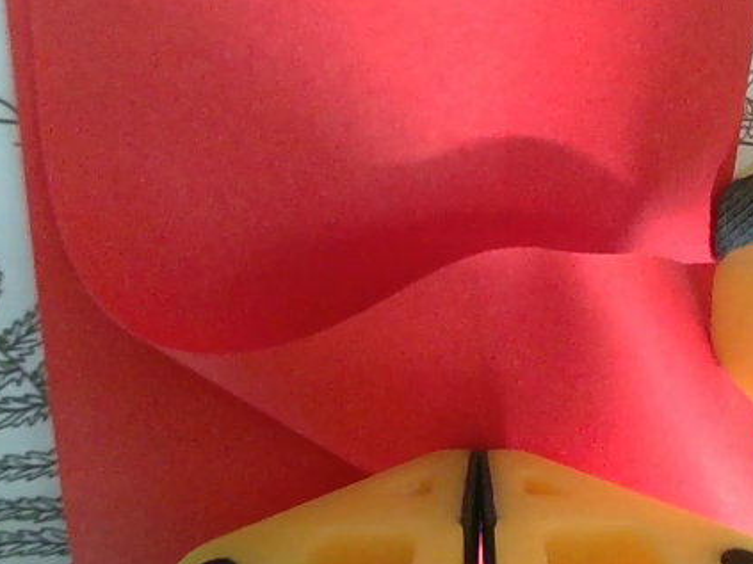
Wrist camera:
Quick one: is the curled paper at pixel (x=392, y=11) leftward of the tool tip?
Yes.
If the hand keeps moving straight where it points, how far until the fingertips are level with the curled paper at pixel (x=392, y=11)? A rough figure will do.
0.01 metres.
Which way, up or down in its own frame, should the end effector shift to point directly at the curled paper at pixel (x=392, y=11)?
Up.
